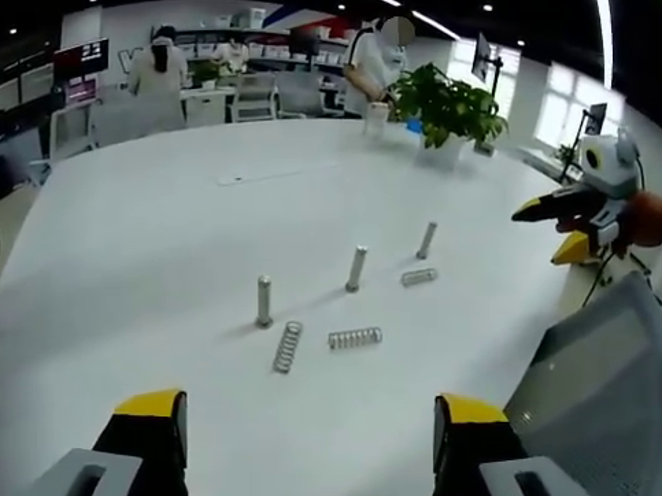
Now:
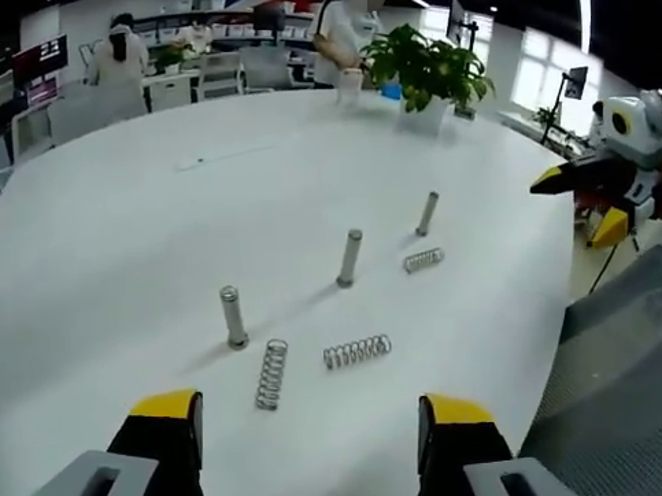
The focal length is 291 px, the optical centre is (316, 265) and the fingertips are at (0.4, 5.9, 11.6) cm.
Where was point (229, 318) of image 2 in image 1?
[260, 301]
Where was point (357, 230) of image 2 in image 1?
[363, 247]
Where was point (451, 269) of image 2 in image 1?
[443, 286]
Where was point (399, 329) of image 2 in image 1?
[391, 327]
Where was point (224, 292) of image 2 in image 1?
[261, 278]
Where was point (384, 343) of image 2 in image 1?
[377, 334]
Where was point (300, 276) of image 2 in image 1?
[316, 278]
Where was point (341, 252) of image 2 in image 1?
[350, 264]
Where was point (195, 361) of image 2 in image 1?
[225, 334]
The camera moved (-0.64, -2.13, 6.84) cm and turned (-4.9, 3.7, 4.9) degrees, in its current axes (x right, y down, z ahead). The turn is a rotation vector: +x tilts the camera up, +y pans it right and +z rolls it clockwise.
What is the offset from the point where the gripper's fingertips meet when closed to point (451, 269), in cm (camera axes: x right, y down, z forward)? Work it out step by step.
In image 1: (443, 286)
Lens distortion: small
With the camera's turn undone = (443, 286) rotated by (4.9, -3.7, -4.9) degrees = (421, 251)
Shift in x = 421 - 451 = -30 px
Pixels from centre = 421 - 316 = 105 px
Depth = (focal length * move right - pixels from centre * move ahead) / shift = (291 * (-0.64) - 105 * 6.84) / (-30) = (-186.24 - 718.2) / (-30) = -904.44 / (-30) = 30.1 cm
Right of the camera: about 15.2 cm
Down from the camera: about 0.5 cm
From the fingertips = (right, down, depth) - fingertips = (15.2, 0.5, 30.1) - (0.4, 5.9, 11.6) = (14.8, -5.4, 18.5) cm
Between the fingers? no
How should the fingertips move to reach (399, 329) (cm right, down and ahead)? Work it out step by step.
In image 1: (391, 327)
Lens distortion: small
With the camera's turn undone = (391, 327) rotated by (4.9, -3.7, -4.9) degrees = (374, 295)
Shift in y = 295 - 329 = -34 px
Pixels from centre = 295 - 265 = 30 px
Depth = (focal length * move down - pixels from centre * move ahead) / shift = (291 * (-2.13) - 30 * 6.84) / (-34) = (-619.83 - 205.2) / (-34) = -825.03 / (-34) = 24.3 cm
Right of the camera: about 7.3 cm
Down from the camera: about 5.6 cm
From the fingertips = (right, down, depth) - fingertips = (7.3, 5.6, 24.3) - (0.4, 5.9, 11.6) = (6.9, -0.3, 12.7) cm
Between the fingers? no
